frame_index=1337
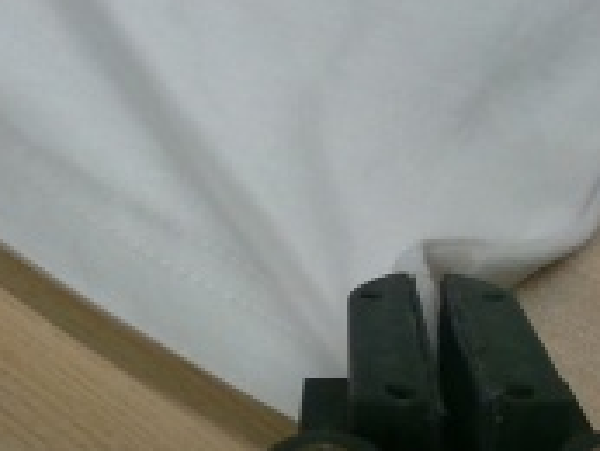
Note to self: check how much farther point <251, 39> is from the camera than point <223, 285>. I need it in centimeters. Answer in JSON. {"estimate_cm": 2.1}
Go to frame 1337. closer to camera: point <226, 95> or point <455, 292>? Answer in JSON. {"estimate": "point <455, 292>"}
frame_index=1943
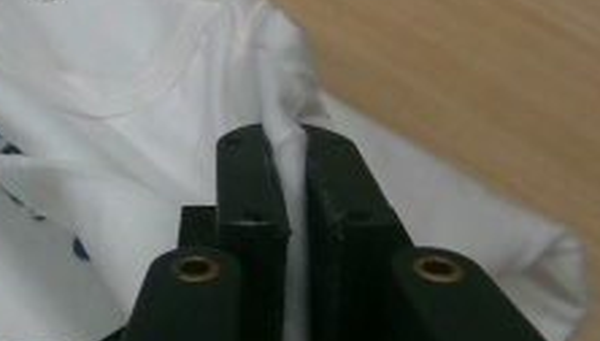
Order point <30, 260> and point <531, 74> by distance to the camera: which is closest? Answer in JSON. {"estimate": "point <30, 260>"}
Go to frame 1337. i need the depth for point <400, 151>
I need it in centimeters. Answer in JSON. {"estimate_cm": 12.5}
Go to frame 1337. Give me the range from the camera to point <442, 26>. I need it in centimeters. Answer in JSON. {"estimate_cm": 13.6}
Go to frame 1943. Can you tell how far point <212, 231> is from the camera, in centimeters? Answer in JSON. {"estimate_cm": 8.5}
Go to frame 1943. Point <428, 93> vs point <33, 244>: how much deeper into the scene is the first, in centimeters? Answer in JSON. {"estimate_cm": 3.9}
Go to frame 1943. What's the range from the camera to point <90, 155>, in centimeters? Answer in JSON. {"estimate_cm": 10.1}
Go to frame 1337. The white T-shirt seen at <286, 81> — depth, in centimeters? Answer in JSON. {"estimate_cm": 13.6}
